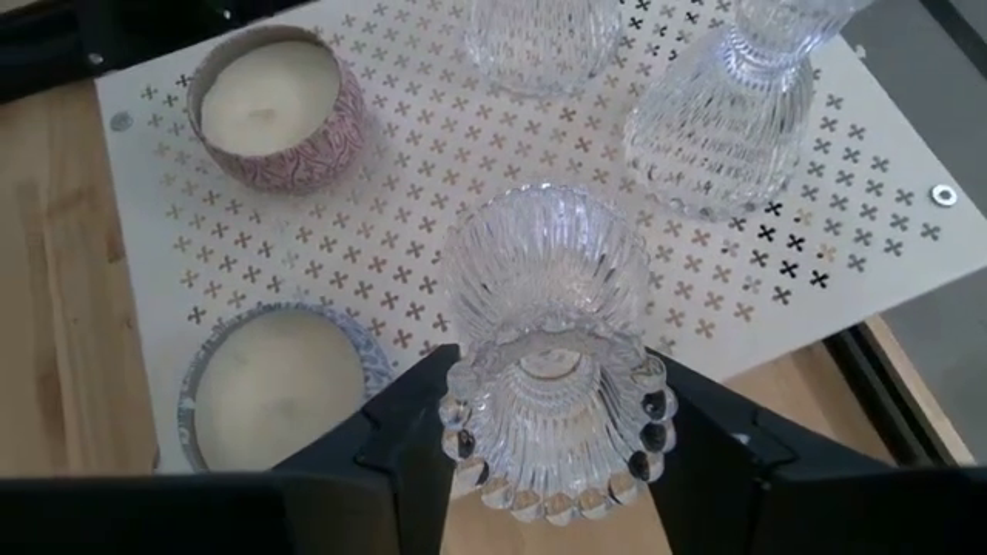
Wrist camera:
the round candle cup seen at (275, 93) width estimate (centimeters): 5.9
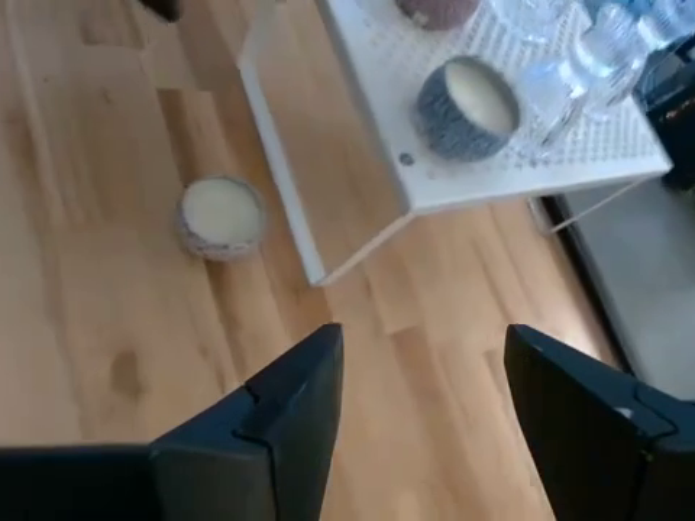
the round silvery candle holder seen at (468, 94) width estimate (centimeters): 6.1
